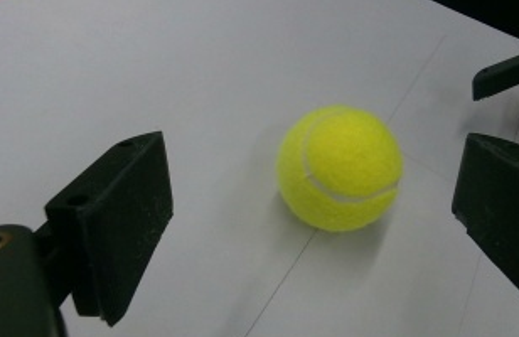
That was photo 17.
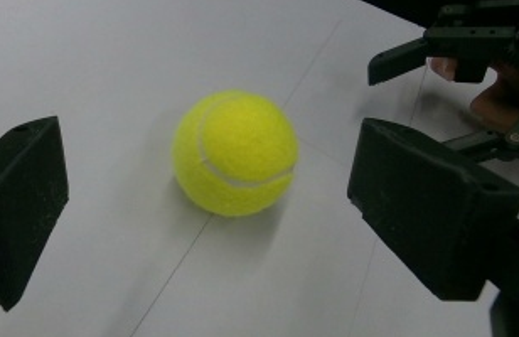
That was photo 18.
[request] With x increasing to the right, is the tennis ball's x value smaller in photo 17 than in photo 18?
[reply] no
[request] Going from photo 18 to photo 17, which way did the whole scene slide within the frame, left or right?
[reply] right
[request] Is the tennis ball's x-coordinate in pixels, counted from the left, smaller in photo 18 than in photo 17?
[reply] yes
